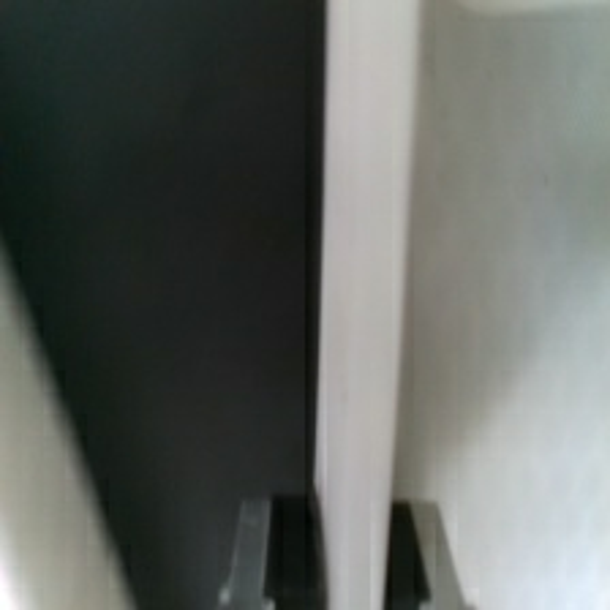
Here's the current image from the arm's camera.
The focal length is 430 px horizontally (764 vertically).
Operator: Checking: how far is the spot at (80,352) from my camera right now? Round it.
Robot: Seen from the camera, the spot at (80,352) lies at a depth of 0.13 m.
Operator: Depth of the spot at (113,61) from the viewer? Round it.
Robot: The z-distance from the camera to the spot at (113,61) is 0.11 m.
Operator: What's the distance between the spot at (513,172) and the spot at (80,352)? Round it.
Robot: Going straight from the spot at (513,172) to the spot at (80,352) covers 0.12 m.
Operator: What depth does the camera see the spot at (85,300) at? Round it.
Robot: The z-distance from the camera to the spot at (85,300) is 0.12 m.
Operator: What is the distance between the camera and the spot at (513,172)? Round it.
Robot: The spot at (513,172) appears at a camera distance of 0.11 m.
Operator: Find the distance between the spot at (526,88) and the camera. Round it.
Robot: From the viewpoint of this photo, the spot at (526,88) is 0.11 m away.
Operator: Judging from the image, how far is the spot at (526,88) from the spot at (102,170)? Round it.
Robot: The real-world distance between the spot at (526,88) and the spot at (102,170) is approximately 0.11 m.
Operator: How far is the spot at (107,140) located from the spot at (85,300)? Round it.
Robot: Between the spot at (107,140) and the spot at (85,300), the distance is 0.03 m.
